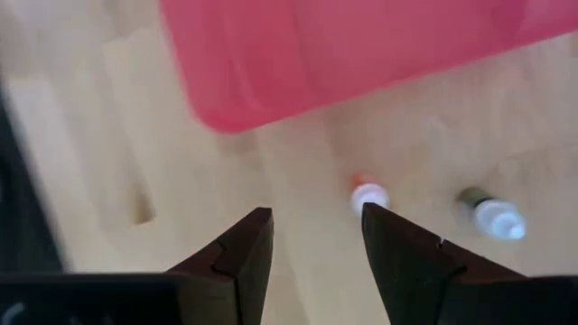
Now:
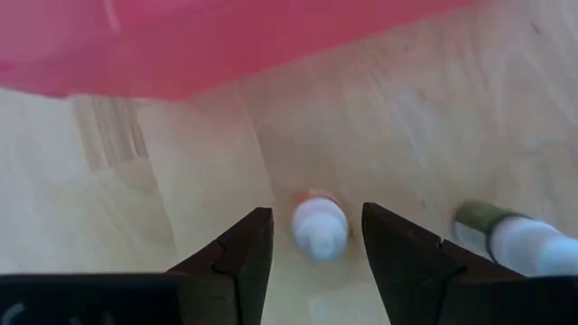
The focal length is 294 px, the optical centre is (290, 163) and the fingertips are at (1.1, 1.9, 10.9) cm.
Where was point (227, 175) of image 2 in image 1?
[309, 164]
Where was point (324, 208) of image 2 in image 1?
[374, 190]
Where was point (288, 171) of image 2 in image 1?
[349, 163]
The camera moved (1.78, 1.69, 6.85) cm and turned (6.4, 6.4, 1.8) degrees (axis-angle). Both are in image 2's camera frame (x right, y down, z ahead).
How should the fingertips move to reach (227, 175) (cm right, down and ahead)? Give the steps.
Same point in image 1: (309, 164)
Lens distortion: small
Corrected for the turn = (309, 164) rotated by (-6.4, -6.4, -1.8) degrees = (277, 197)
Parallax in x = 277 - 227 = 50 px
Pixels from centre = 277 - 290 = -13 px
Depth = (focal length × move right - pixels from centre × move ahead) / parallax = (294 × 1.78 - (-13) × 6.85) / 50 = (523.32 - (-89.05)) / 50 = 612.37 / 50 = 12.2 cm
Right of the camera = (x - centre x) × depth / focal length = (227 - 290) × 12.2 / 294 = -2.6 cm
Down from the camera = (y - centre y) × depth / focal length = (175 - 163) × 12.2 / 294 = 0.5 cm
From the fingertips = (right, down, depth) - fingertips = (-2.6, 0.5, 12.2) - (1.1, 1.9, 10.9) = (-3.7, -1.4, 1.3) cm
Is that point where the fingertips would close? no
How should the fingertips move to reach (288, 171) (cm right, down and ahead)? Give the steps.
Same point in image 1: (349, 163)
Lens distortion: small
Corrected for the turn = (349, 163) rotated by (-6.4, -6.4, -1.8) degrees = (316, 194)
Parallax in x = 316 - 288 = 28 px
Pixels from centre = 316 - 290 = 26 px
Depth = (focal length × move right - pixels from centre × move ahead) / parallax = (294 × 1.78 - 26 × 6.85) / 28 = (523.32 - 178.1) / 28 = 345.22 / 28 = 12.3 cm
Right of the camera = (x - centre x) × depth / focal length = (288 - 290) × 12.3 / 294 = -0.1 cm
Down from the camera = (y - centre y) × depth / focal length = (171 - 163) × 12.3 / 294 = 0.3 cm
From the fingertips = (right, down, depth) - fingertips = (-0.1, 0.3, 12.3) - (1.1, 1.9, 10.9) = (-1.2, -1.6, 1.4) cm
Is that point where the fingertips would close? no
